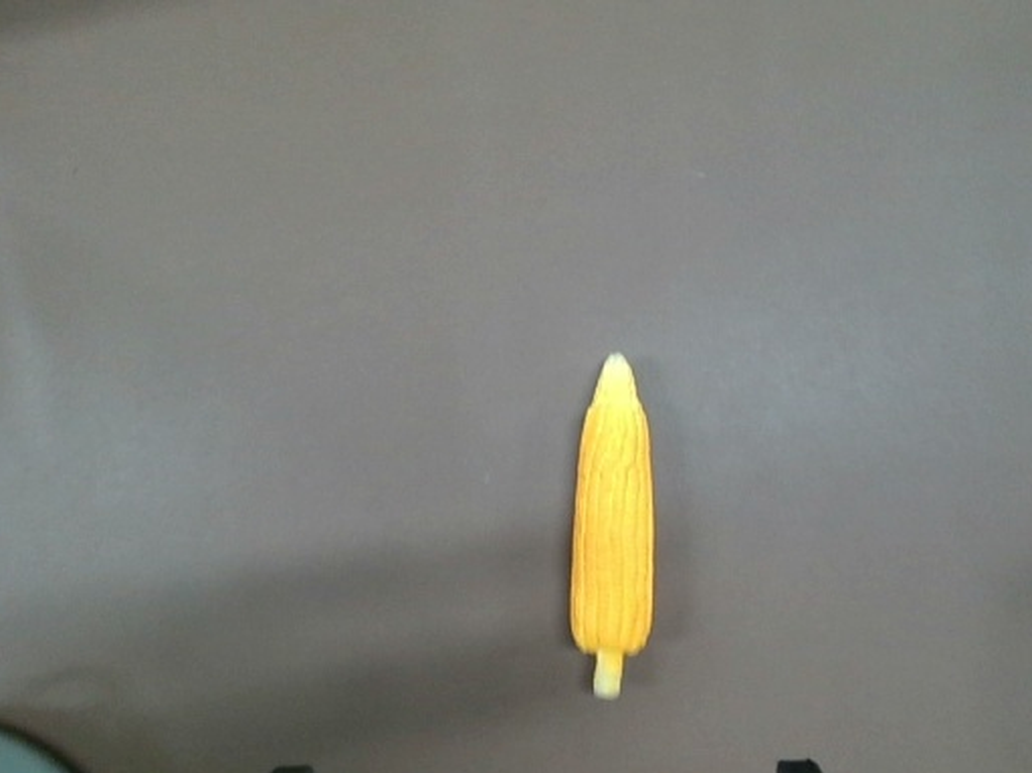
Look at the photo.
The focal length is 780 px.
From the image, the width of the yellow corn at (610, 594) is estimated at 1.9 inches.
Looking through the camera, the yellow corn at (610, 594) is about 18.5 inches away.
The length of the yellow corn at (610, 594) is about 8.2 inches.
